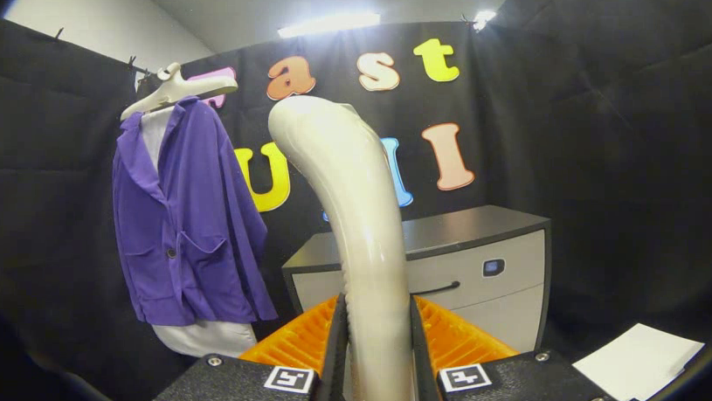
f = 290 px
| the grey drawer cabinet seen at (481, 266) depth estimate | 18.0 in |
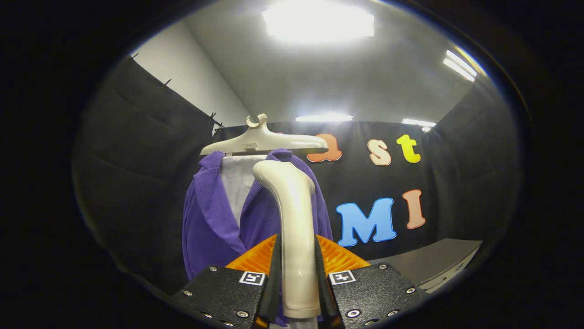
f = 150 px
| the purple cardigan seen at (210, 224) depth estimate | 9.9 in |
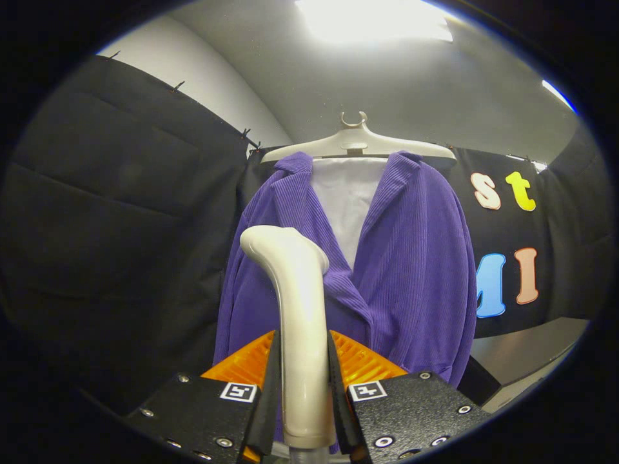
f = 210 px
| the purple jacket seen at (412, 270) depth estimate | 8.9 in |
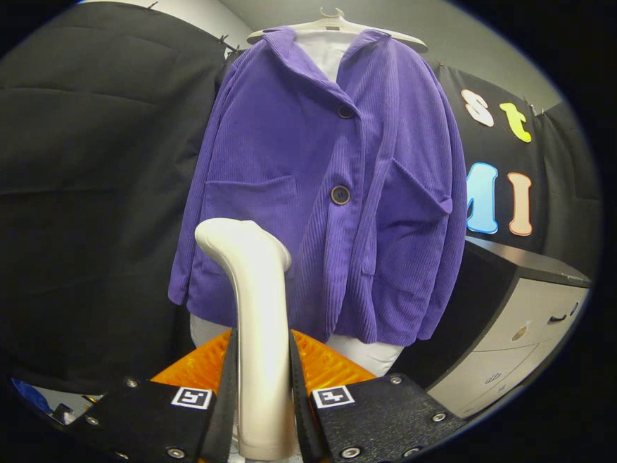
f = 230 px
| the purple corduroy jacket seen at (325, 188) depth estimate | 9.8 in |
